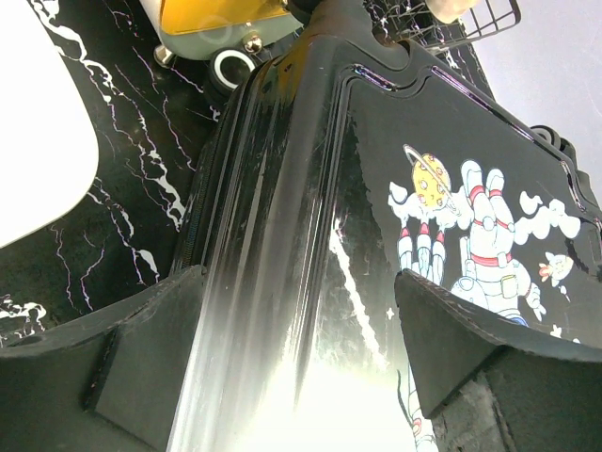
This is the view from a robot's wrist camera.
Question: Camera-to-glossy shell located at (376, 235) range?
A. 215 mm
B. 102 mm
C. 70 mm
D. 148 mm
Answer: A.

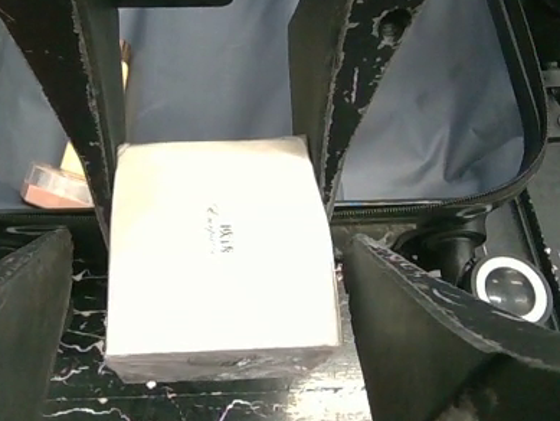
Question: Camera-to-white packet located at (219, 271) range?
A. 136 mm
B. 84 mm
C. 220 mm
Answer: A.

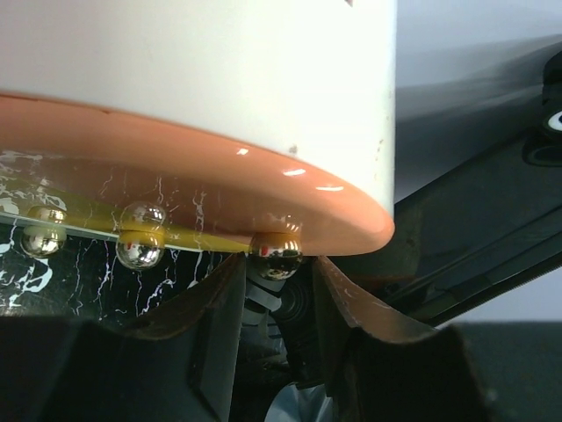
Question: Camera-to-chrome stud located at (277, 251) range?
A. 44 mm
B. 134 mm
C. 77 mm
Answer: B.

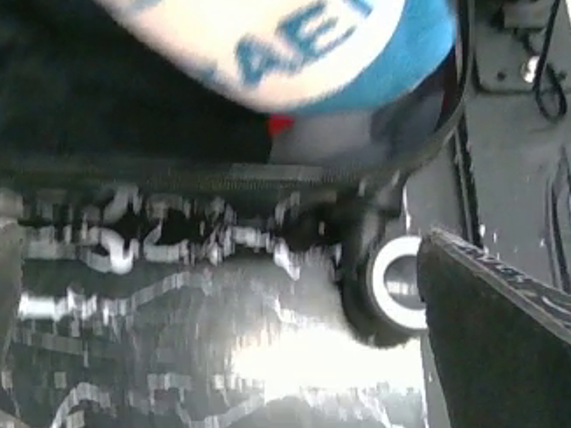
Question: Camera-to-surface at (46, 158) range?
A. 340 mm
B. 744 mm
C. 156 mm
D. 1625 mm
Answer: A.

